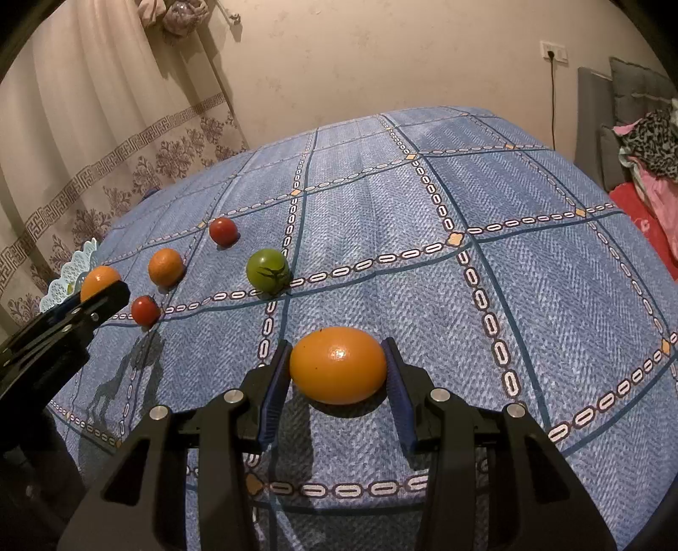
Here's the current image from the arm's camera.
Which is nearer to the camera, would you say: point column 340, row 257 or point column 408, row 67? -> Point column 340, row 257
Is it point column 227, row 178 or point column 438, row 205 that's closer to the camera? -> Point column 438, row 205
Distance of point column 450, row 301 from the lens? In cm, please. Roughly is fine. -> 13 centimetres
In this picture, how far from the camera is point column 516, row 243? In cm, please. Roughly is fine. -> 14 centimetres
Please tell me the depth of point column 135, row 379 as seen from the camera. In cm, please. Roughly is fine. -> 15 centimetres
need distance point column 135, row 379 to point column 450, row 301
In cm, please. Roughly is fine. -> 24 centimetres
